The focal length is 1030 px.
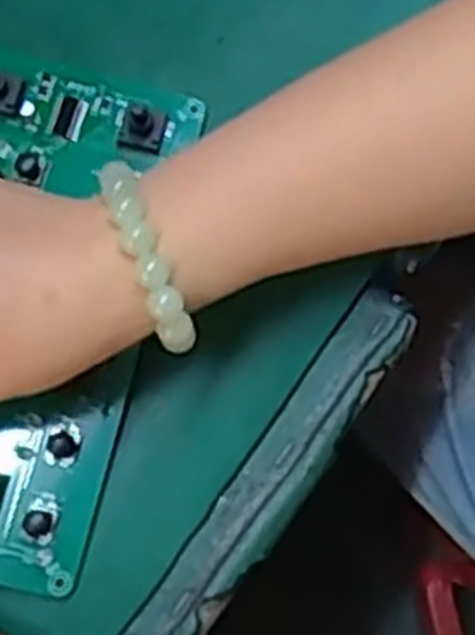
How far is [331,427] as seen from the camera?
40.9 cm

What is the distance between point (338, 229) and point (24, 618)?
0.18m

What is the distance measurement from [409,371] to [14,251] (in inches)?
14.09

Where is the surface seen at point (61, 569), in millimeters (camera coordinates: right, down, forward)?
(-64, 92, 399)

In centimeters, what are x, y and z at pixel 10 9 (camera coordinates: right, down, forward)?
(-10.1, -13.8, 45.4)

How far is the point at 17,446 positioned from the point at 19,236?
0.10 metres

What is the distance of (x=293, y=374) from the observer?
0.41m

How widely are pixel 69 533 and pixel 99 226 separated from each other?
0.13 metres

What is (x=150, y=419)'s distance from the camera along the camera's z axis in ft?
1.35

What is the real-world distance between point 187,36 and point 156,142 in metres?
0.06

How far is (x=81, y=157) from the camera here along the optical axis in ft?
1.40

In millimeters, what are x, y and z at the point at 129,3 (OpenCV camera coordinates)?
(-48, -139, 448)

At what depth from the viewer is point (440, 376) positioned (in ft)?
2.03

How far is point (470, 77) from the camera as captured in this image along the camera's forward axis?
355mm

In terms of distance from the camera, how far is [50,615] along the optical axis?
0.40 meters

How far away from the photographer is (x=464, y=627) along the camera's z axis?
88.6 cm

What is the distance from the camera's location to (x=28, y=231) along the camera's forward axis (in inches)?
13.42

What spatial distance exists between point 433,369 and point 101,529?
28.1cm
